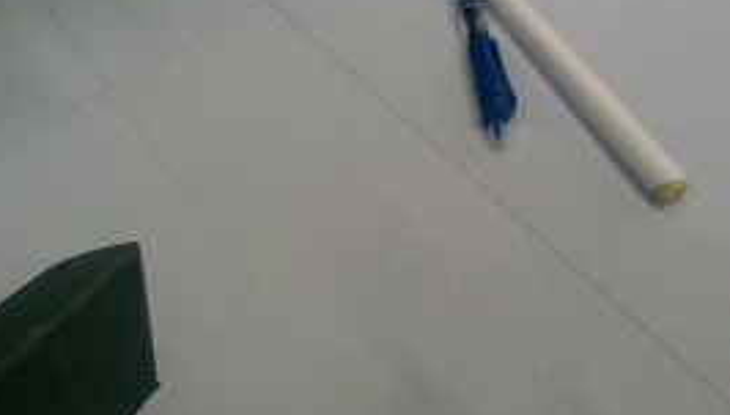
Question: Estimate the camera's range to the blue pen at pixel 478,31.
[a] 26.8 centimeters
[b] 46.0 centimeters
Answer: a

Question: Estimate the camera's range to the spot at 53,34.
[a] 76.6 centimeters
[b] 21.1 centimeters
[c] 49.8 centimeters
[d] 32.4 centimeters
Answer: d

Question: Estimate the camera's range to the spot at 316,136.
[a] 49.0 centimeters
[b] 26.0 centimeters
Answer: b

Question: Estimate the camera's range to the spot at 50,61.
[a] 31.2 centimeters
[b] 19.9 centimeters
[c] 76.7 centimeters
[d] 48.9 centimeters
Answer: a

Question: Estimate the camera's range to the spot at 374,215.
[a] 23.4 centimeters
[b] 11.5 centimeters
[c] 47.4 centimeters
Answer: a

